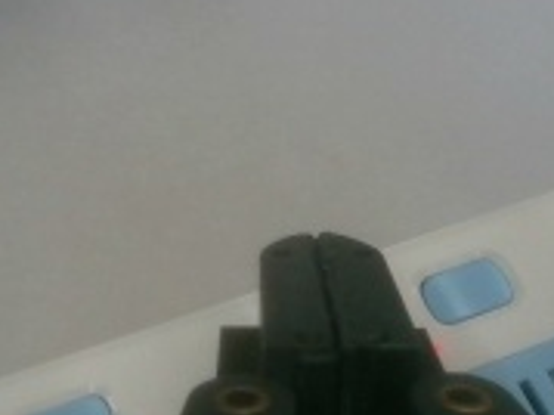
Need depth of the spot at (397, 4) from the camera.
A. 9 in
B. 16 in
C. 5 in
D. 3 in
Answer: A. 9 in
Check if the spot at (156, 354) is closer to camera than the spot at (91, 113).
A. No
B. Yes
Answer: B. Yes
Ranking the spot at (357, 66) and the spot at (283, 323) by distance from the camera, which comes out farther?
A. the spot at (357, 66)
B. the spot at (283, 323)
Answer: A. the spot at (357, 66)
how far between the spot at (91, 113) and the spot at (283, 323)
A. 9 in
B. 4 in
C. 6 in
D. 2 in
Answer: C. 6 in
